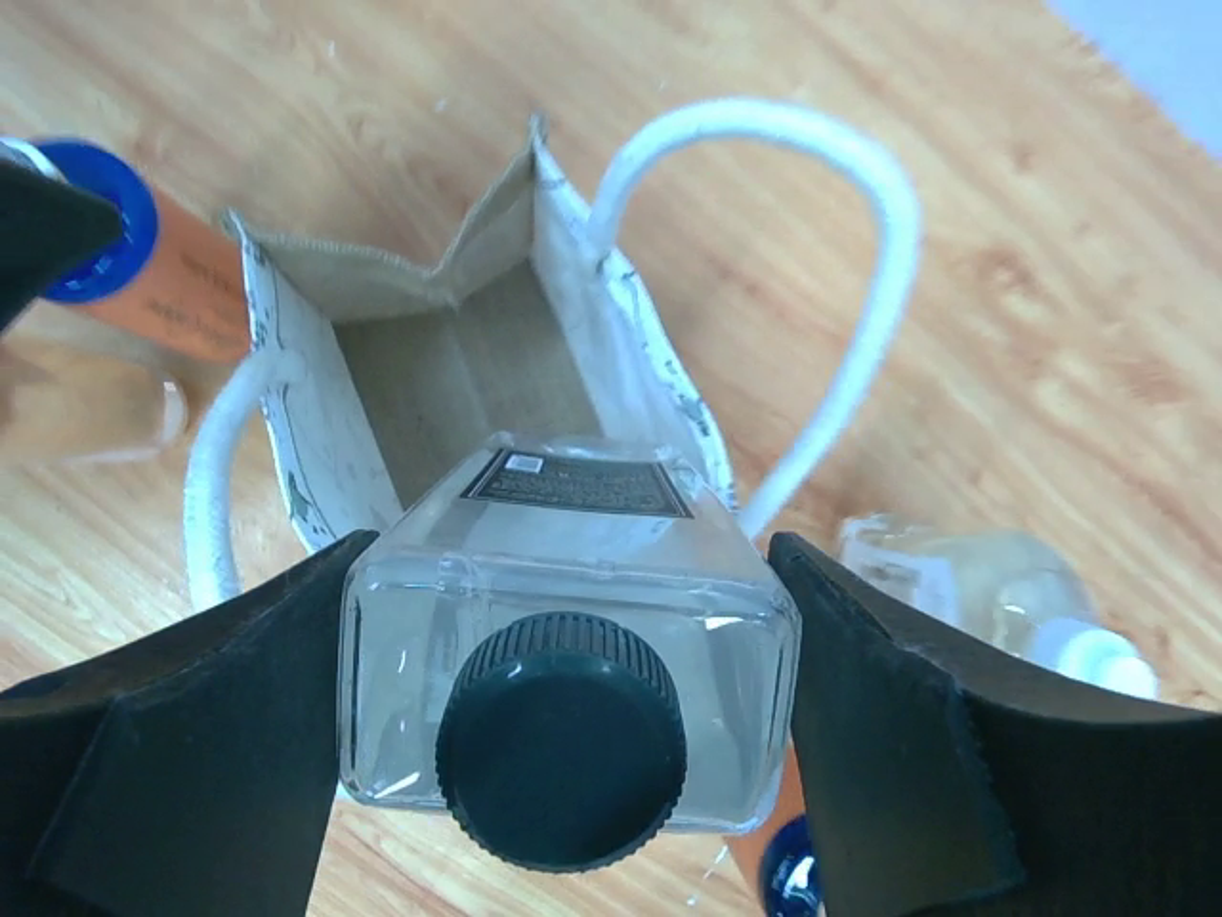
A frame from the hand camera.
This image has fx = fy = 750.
- Let's figure out how wide the black cap at (564, 660) is.
- ~3.0 centimetres
- What depth would a depth sensor at the camera report for the white cap at (1106, 661)?
- ~24.8 centimetres
- Depth reading at the black cap at (564, 660)?
- ~9.0 centimetres
